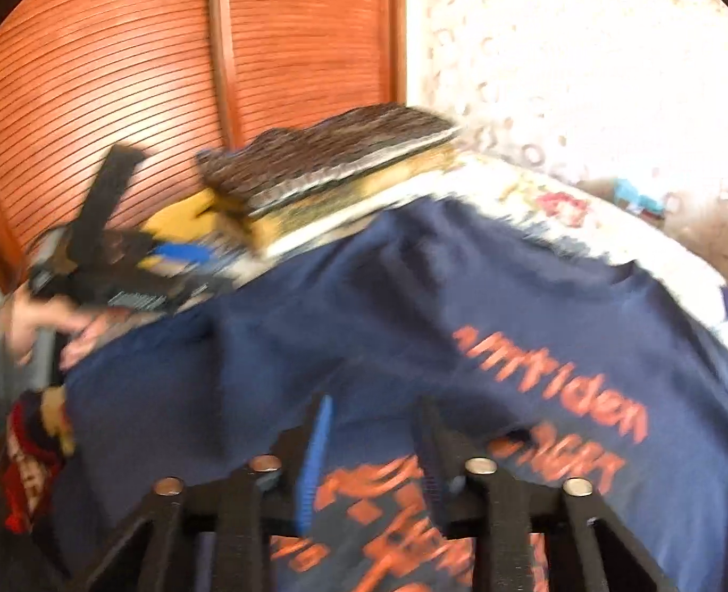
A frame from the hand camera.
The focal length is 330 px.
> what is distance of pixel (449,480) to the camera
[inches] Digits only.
2.6
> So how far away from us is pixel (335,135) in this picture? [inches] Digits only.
13.5
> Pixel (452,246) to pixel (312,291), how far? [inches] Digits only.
5.1
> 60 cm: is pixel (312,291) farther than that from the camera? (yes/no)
no
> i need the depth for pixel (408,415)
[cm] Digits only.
15.2
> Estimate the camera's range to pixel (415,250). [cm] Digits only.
26.0
